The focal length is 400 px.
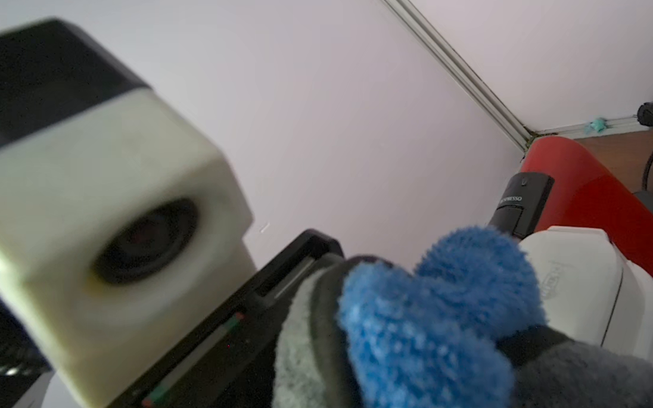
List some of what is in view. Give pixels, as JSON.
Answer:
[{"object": "cloth", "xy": [430, 360]}]

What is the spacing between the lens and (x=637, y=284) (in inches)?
7.99

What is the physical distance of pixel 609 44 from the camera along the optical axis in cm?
49.5

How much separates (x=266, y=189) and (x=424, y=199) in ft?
1.011

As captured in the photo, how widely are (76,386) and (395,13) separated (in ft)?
2.588

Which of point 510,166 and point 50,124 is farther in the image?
point 510,166

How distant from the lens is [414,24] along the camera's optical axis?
76.0cm

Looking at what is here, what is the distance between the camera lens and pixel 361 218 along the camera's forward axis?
780 mm

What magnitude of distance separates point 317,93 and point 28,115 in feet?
2.316

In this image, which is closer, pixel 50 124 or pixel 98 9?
pixel 50 124

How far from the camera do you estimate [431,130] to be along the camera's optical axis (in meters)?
0.799

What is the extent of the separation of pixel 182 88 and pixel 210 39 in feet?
0.293

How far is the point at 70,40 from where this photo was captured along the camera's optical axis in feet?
0.266

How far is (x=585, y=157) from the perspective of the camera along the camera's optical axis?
0.360 meters

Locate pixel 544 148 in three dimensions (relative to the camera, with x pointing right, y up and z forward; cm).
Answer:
(23.0, 5.4, 38.1)

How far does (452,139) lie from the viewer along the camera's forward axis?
31.90 inches

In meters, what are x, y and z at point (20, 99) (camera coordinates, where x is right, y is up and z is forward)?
(-0.045, 0.016, 0.074)

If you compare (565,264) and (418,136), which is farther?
(418,136)
